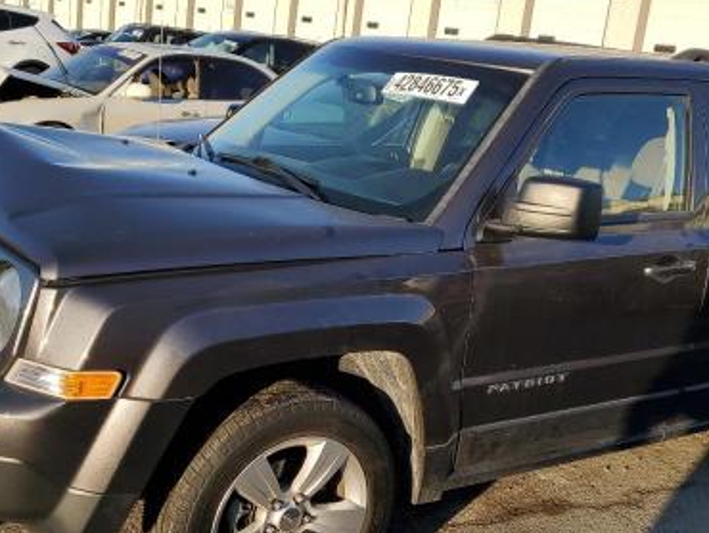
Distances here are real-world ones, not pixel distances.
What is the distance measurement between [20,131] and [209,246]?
4.21 feet

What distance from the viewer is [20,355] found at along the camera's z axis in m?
2.52

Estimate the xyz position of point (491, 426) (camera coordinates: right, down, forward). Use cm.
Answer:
(48, 56, 327)

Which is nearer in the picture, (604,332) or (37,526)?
(37,526)

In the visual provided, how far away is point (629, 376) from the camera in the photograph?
3612 mm

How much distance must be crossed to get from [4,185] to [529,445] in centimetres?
199

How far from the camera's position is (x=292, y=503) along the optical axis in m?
2.92

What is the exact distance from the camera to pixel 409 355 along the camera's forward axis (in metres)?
2.96

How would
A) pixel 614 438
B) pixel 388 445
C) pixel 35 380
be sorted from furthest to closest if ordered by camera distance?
pixel 614 438, pixel 388 445, pixel 35 380

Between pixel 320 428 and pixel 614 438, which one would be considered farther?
pixel 614 438

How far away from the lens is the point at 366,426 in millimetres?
2927

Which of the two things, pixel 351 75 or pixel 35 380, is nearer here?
pixel 35 380

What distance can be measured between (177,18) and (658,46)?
19178 mm

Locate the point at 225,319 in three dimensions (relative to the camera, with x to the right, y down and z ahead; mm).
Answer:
(-352, 145, 2603)

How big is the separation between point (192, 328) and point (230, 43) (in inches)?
527

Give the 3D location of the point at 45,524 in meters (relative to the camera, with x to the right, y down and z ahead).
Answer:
(-0.85, 0.71, 2.62)

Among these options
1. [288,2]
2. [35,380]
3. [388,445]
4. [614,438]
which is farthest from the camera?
[288,2]

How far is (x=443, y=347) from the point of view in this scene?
3.03 metres

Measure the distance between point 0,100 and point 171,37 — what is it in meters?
9.84

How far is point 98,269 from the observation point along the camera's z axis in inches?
98.5

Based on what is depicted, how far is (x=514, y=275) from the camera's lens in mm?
3153

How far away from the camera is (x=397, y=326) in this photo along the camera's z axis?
2.89 m

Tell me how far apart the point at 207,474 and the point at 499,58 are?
1.87 meters
